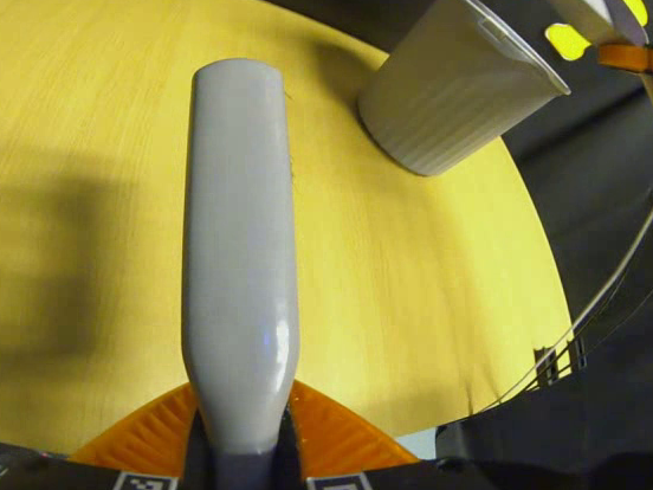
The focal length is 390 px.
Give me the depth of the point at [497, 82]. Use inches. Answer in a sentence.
The range from the camera to the point at [497, 82] is 13.8 in.
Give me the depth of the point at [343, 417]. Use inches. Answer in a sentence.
The range from the camera to the point at [343, 417] is 4.5 in.
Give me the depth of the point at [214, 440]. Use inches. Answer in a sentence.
The range from the camera to the point at [214, 440] is 3.7 in.
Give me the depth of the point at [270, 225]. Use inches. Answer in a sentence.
The range from the camera to the point at [270, 225] is 4.4 in.
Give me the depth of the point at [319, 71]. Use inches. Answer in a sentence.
The range from the camera to the point at [319, 71] is 20.6 in.
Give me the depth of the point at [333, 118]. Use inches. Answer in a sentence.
The range from the camera to the point at [333, 118] is 18.9 in.
